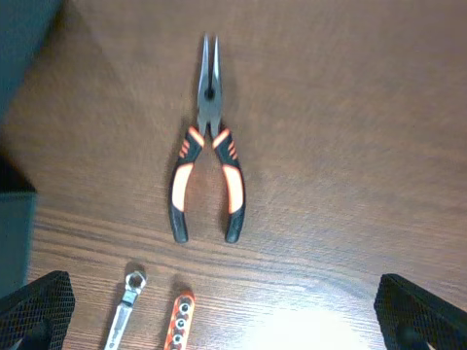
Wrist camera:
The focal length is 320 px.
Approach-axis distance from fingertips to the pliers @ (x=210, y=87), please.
19.1 centimeters.
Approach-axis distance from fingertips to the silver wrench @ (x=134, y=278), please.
13.0 centimeters.
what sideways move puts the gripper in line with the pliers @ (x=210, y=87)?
Left by 1.2 centimeters.
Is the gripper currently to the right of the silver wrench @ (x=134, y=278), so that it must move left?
Yes.
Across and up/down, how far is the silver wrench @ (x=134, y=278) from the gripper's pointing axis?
Left by 7.5 centimeters, down by 11.7 centimeters.
